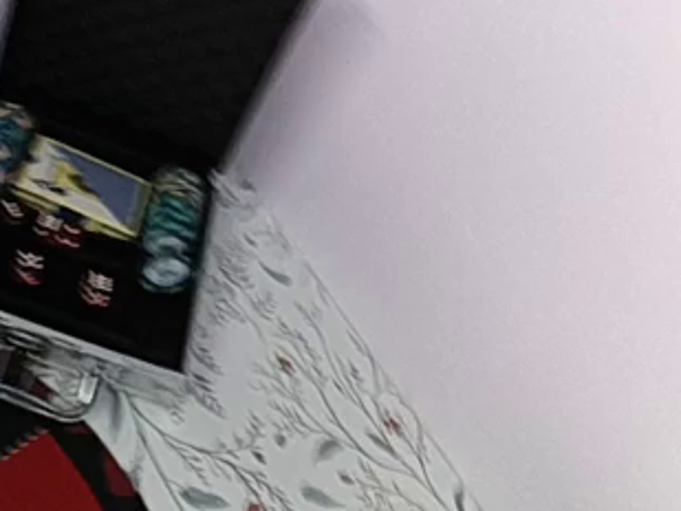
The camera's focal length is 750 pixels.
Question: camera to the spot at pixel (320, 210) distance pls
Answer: Around 24.3 in.

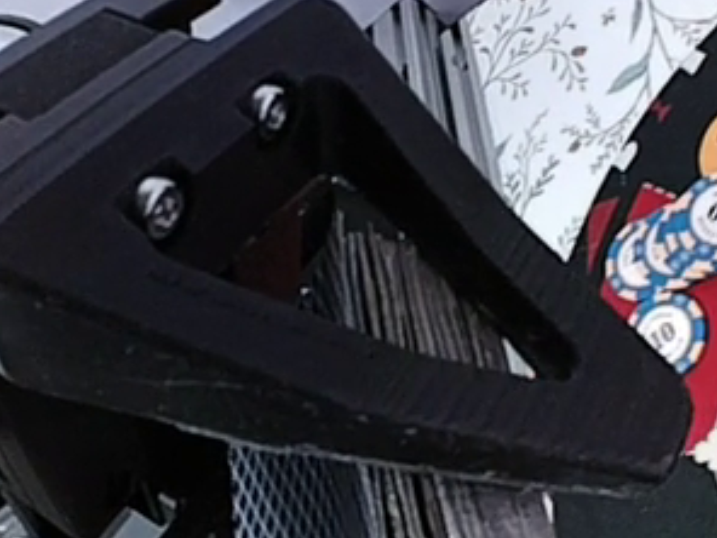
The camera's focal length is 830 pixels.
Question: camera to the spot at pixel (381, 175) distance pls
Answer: Around 4.3 in.

